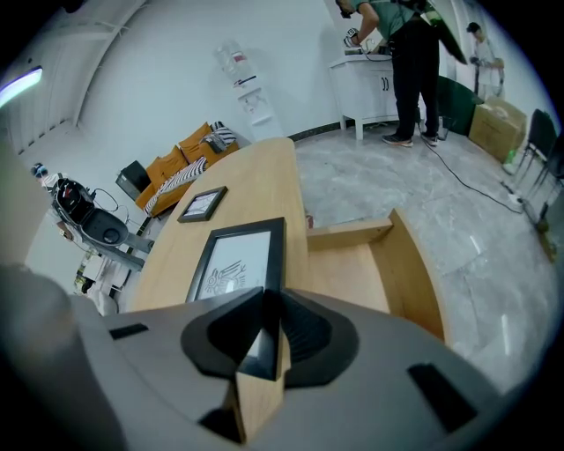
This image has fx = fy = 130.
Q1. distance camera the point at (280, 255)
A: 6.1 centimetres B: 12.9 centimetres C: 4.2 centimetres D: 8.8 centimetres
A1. B

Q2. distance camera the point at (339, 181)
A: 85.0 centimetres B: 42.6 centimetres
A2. A

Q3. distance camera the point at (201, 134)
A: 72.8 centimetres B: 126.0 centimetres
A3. B

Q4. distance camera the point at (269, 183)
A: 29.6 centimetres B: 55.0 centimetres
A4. A

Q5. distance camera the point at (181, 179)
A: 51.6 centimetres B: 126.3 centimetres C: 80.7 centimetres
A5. B

